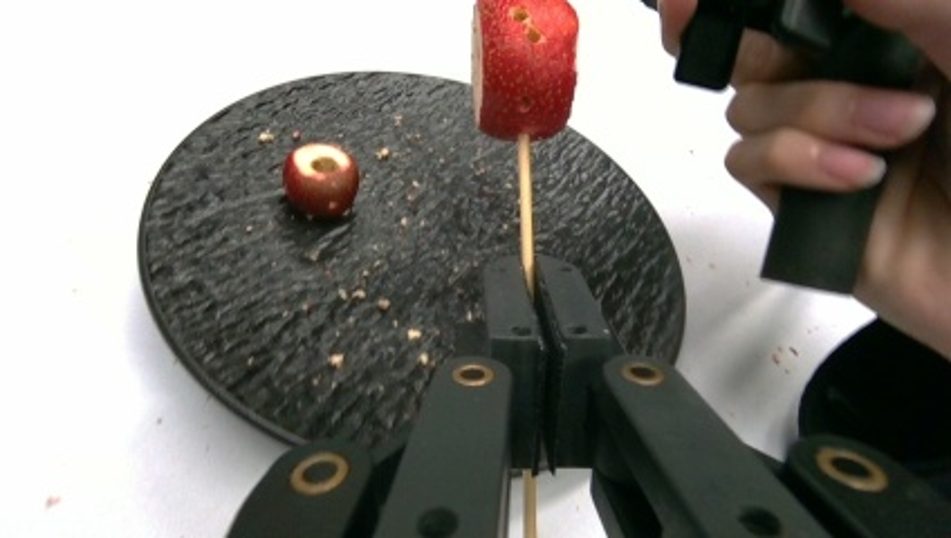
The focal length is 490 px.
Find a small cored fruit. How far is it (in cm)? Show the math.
Position in the image: (319, 175)
Edges: (320, 142), (320, 218)
Size in the image = 218 − 142 = 76 px
True size ≈ 3.1 cm
Distance = focal length × true size / size in the image = 490 × 3.1 / 76 = 20.0 cm
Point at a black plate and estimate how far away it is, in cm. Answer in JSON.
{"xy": [225, 303], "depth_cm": 15.4}
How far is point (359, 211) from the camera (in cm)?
20.5
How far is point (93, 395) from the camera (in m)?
0.144
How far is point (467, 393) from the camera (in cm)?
6.7
